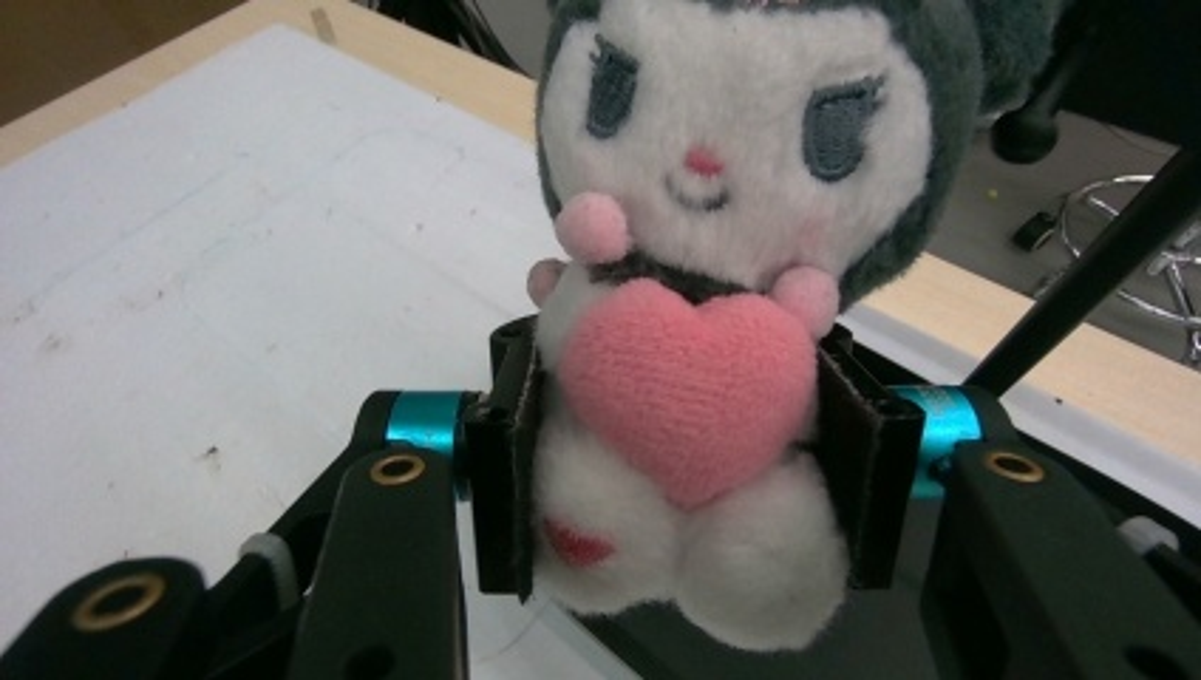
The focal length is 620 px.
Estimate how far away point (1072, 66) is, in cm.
10.6
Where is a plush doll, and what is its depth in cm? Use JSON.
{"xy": [757, 123], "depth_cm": 7.1}
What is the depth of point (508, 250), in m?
0.337
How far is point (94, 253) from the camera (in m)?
0.356
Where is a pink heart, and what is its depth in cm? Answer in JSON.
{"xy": [686, 378], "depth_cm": 7.4}
